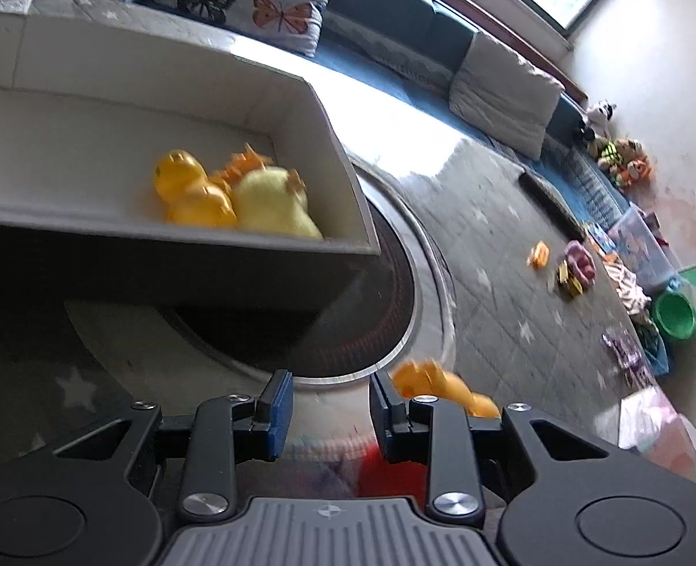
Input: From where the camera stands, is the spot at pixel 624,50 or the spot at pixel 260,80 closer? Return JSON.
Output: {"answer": "spot at pixel 260,80"}
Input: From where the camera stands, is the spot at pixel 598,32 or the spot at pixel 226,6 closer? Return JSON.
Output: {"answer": "spot at pixel 226,6"}
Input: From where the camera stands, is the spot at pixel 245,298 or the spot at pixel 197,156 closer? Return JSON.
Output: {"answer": "spot at pixel 245,298"}
